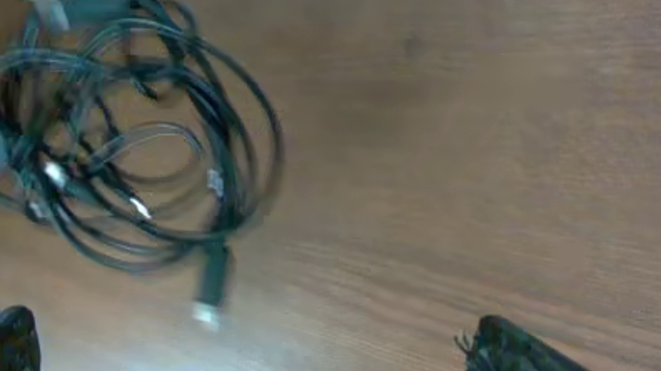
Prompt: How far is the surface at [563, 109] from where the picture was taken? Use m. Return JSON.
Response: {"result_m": 0.334}

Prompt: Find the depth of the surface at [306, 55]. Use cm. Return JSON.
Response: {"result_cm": 43.9}

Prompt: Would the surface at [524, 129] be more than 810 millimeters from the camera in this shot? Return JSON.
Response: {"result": false}

